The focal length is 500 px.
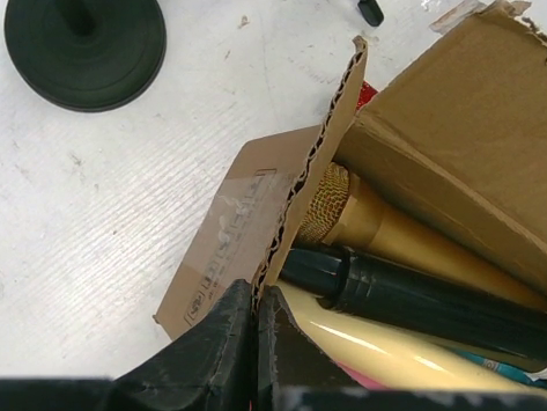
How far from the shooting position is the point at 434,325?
242mm

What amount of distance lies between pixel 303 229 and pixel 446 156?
7.3cm

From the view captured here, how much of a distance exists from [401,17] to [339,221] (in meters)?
0.235

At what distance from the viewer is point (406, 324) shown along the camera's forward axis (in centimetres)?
24.1

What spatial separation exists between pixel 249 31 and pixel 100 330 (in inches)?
9.79

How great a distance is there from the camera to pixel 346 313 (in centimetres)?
23.7

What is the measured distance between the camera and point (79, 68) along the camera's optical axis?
352mm

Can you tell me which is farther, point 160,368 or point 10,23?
point 10,23

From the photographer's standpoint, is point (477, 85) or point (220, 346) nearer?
point (220, 346)

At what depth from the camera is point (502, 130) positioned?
0.629 ft

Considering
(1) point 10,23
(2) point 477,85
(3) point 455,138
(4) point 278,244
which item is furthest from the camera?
(1) point 10,23

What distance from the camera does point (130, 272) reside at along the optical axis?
0.367 meters

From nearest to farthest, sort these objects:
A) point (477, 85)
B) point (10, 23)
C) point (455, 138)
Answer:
point (477, 85)
point (455, 138)
point (10, 23)

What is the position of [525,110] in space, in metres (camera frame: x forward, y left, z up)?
(0.183, -0.091, 0.034)

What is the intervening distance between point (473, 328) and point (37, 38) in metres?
0.331

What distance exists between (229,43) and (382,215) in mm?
202

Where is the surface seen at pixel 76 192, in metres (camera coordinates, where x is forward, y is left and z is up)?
(0.364, 0.143, 0.009)

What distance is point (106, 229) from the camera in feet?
1.200

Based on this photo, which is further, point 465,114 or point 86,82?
point 86,82

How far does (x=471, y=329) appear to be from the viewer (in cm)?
24.5

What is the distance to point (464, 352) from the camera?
259 millimetres

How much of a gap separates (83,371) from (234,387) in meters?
0.316

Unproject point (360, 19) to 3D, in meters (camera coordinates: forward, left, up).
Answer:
(0.398, -0.068, 0.144)
